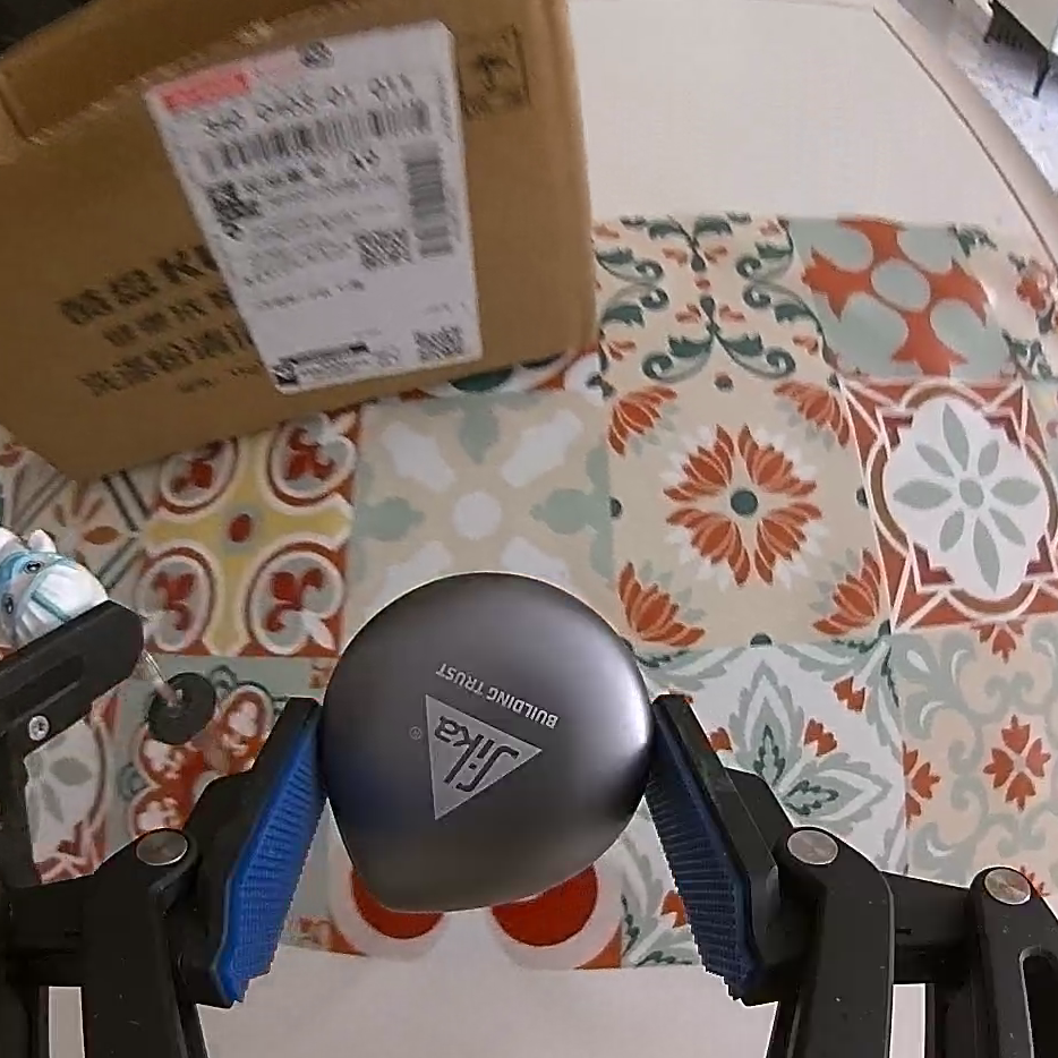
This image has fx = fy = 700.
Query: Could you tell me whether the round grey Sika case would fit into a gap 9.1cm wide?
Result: yes
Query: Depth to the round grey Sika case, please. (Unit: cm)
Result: approximately 9.9cm
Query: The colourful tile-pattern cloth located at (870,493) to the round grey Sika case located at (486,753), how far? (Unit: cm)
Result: approximately 18.7cm
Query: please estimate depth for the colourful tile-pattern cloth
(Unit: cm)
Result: approximately 21.9cm
